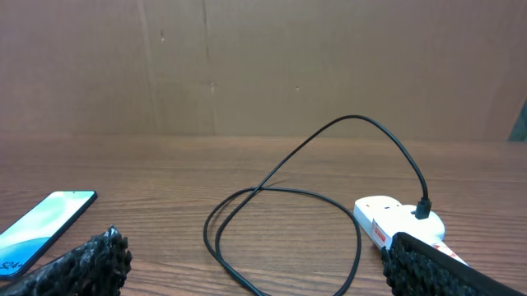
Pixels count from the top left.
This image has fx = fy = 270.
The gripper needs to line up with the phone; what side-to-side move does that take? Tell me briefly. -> Close to 11.8 inches left.
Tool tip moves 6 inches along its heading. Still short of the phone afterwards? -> Yep.
